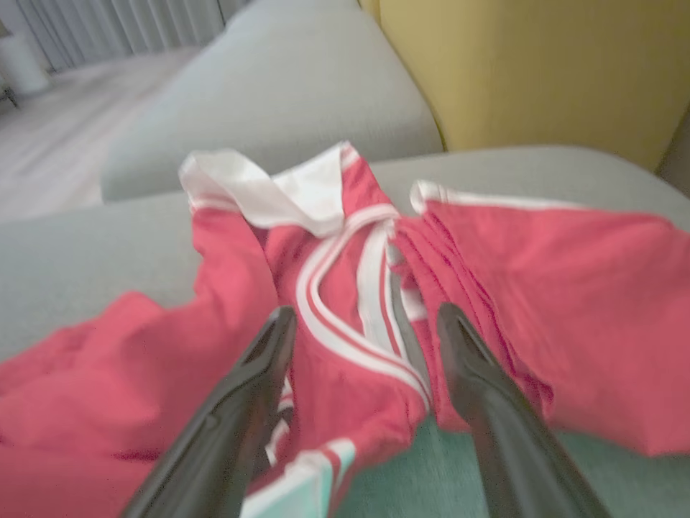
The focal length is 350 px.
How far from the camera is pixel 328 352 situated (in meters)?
0.180

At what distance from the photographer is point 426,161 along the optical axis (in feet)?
1.234

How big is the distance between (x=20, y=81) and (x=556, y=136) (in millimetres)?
3573

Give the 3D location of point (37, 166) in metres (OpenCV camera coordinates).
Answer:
(-1.329, -0.399, 1.577)

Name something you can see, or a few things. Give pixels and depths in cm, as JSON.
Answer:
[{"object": "garment", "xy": [583, 301], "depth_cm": 16.2}]

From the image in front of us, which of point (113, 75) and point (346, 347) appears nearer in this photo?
point (346, 347)

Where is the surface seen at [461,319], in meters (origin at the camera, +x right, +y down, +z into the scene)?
(0.032, 0.017, 0.095)

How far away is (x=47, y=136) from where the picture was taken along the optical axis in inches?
74.38

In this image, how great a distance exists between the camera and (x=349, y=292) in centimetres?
21.8

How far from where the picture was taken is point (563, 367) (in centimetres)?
13.0

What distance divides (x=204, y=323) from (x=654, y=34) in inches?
21.83

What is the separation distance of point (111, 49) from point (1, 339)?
160.36 inches

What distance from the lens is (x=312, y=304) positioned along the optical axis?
211 millimetres

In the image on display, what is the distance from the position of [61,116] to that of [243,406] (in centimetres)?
274.7

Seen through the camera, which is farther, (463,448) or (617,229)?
(617,229)

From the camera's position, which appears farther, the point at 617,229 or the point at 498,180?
the point at 498,180

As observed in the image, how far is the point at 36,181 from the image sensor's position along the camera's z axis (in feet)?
4.782

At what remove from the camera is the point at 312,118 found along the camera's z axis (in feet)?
1.843
